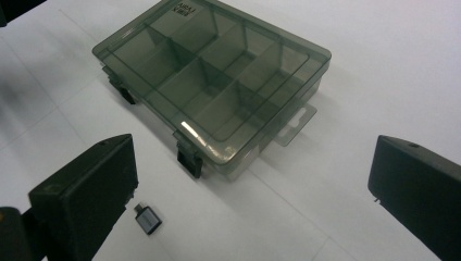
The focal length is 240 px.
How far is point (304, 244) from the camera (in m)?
0.173
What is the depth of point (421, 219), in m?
0.071
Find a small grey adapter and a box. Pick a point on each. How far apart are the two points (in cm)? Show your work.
Small grey adapter: at (147, 221), depth ~ 19.2 cm
Box: at (212, 82), depth ~ 24.7 cm
Offset in the image plane ~ 13.4 cm
Depth offset = 24.7 - 19.2 = 5.5 cm
Straight-line distance = sqrt(offset in the image plane**2 + depth offset**2) = sqrt(13.4**2 + 5.5**2) = 14.5 cm
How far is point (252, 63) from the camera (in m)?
0.211
